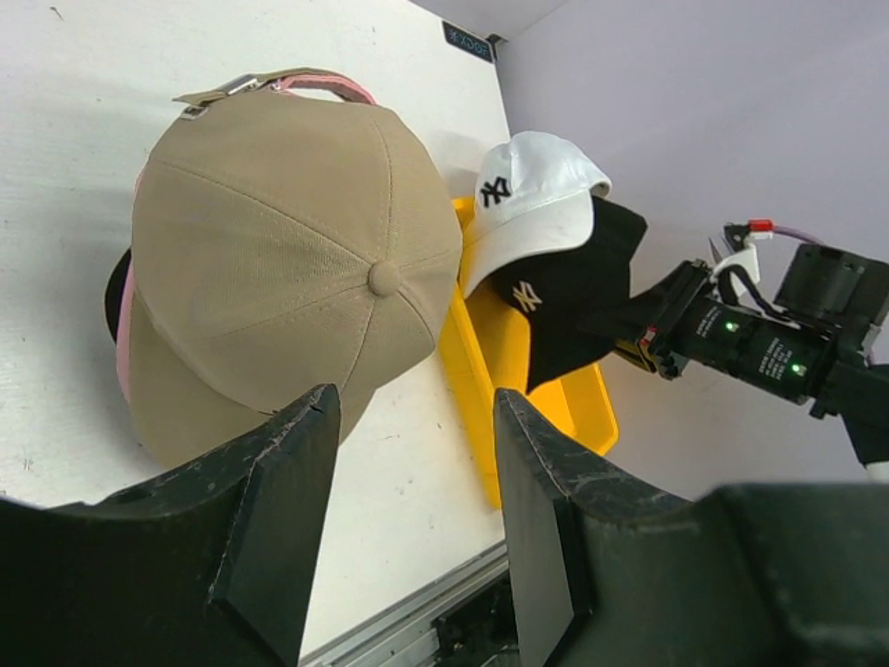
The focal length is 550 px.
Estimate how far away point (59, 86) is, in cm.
39.5
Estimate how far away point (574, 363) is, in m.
0.568
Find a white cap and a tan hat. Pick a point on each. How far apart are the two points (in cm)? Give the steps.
White cap: pixel (535, 184), depth: about 58.2 cm
Tan hat: pixel (297, 243), depth: about 24.3 cm
Difference across the image: about 20.9 cm
Depth difference = 58.2 - 24.3 = 33.9 cm
Straight-line distance = sqrt(difference across the image^2 + depth difference^2) = sqrt(20.9^2 + 33.9^2) = 39.8 cm
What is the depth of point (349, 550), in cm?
49.9
